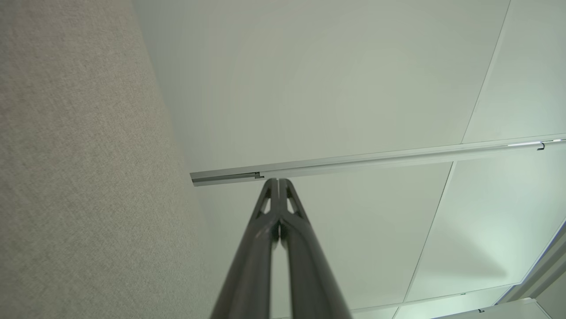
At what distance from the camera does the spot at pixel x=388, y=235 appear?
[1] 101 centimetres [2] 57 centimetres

[1]

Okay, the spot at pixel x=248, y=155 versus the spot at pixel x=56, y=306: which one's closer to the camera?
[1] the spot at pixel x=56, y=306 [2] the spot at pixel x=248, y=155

[1]

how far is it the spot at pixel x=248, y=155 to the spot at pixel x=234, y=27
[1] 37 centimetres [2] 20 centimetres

[1]

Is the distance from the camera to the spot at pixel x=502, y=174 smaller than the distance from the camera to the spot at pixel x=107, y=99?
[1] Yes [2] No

[2]

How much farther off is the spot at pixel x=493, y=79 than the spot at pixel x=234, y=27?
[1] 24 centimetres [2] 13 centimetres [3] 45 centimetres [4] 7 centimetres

[2]

